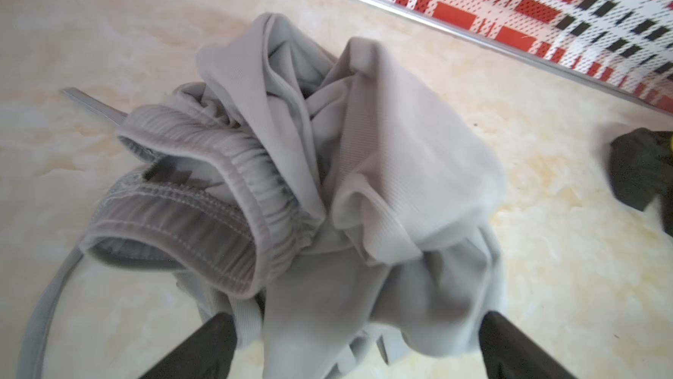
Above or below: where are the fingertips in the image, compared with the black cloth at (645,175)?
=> below
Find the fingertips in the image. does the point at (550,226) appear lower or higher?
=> higher
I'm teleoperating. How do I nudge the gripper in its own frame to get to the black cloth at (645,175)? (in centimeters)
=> right 35.8 centimeters; down 4.5 centimeters; forward 21.6 centimeters
